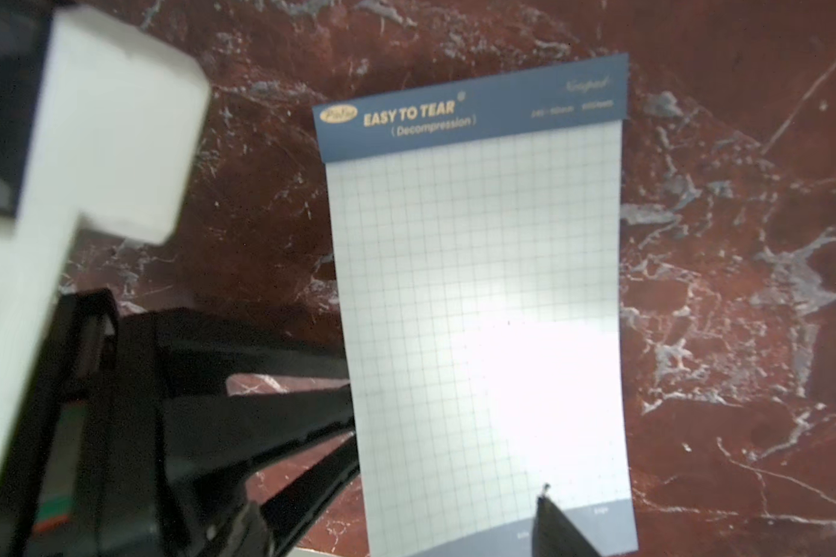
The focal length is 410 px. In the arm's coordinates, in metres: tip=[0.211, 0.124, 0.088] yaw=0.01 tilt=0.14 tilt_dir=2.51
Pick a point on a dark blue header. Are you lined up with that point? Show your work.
Dark blue header: pixel (567, 94)
Spot straight below the gripper: (419, 342)
Offset right in the picture ≈ 0.044 m
Offset up in the picture ≈ 0.089 m
Picture right, in the arm's axes = (cos(yaw), sin(yaw)) = (cos(0.01), sin(0.01)) = (1.000, 0.010)
Picture up, in the arm's axes = (-sin(yaw), cos(yaw)) = (-0.010, 1.000)
Move = offset right · picture right + offset up · picture up = 0.044 · (1.000, 0.010) + 0.089 · (-0.010, 1.000) = (0.043, 0.089) m
Goal = tip + move = (0.211, 0.124) + (0.043, 0.089) = (0.254, 0.213) m
Length of the move = √(0.043² + 0.089²) = 0.099 m
Lined up (within 0.02 m)? 0.099 ≥ 0.02, so no
